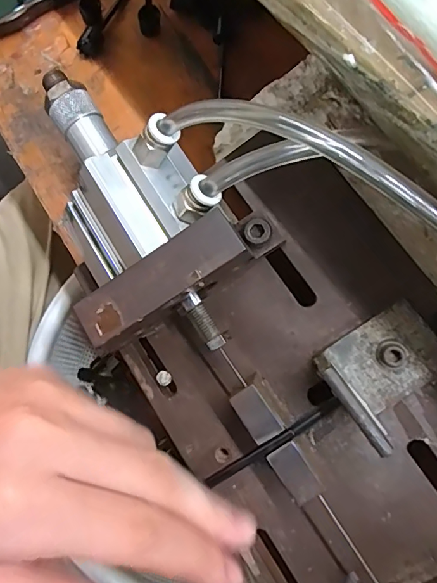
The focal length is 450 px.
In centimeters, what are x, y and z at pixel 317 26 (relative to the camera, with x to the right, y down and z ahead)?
(3.3, -9.0, 14.8)

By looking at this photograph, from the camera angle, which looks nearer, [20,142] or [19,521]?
[19,521]

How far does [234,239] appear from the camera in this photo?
0.544 feet

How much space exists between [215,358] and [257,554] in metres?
0.094

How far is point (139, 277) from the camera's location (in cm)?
17.2

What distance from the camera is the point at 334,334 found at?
23.0 cm

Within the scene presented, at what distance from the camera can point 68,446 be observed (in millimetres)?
141

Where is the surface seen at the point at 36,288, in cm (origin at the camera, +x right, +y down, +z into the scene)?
(-18.2, -0.4, 42.3)

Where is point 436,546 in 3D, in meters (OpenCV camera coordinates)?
(0.091, 0.109, 0.225)

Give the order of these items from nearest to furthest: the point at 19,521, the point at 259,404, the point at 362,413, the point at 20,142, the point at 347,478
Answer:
the point at 19,521
the point at 362,413
the point at 259,404
the point at 347,478
the point at 20,142

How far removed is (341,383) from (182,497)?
0.233ft

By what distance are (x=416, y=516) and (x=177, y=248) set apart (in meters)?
0.162

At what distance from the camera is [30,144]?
276mm

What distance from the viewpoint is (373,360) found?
0.223m

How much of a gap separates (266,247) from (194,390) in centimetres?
8.3

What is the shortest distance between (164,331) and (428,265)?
136 mm

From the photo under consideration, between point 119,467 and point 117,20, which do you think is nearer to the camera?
point 119,467

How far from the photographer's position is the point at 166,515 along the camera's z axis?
0.152 meters

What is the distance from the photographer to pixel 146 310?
0.171 meters

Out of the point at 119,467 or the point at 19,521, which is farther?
the point at 119,467

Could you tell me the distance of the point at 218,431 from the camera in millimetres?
238

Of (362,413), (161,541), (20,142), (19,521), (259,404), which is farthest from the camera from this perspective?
(20,142)

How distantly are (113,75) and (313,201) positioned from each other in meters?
0.171
